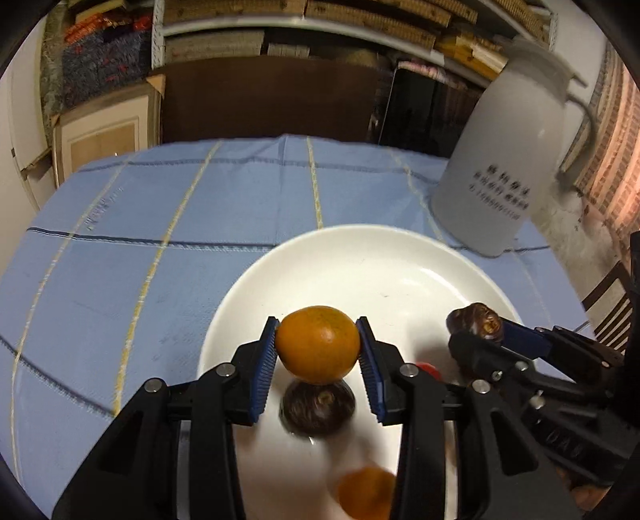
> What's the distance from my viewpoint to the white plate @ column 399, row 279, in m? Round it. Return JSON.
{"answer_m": 0.21}
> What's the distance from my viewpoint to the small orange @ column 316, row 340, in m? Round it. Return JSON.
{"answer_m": 0.10}
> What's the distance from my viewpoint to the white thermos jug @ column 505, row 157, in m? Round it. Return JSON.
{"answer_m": 0.19}
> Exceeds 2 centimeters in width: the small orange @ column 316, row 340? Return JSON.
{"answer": true}
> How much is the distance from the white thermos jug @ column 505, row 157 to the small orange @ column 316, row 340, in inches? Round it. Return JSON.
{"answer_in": 11}
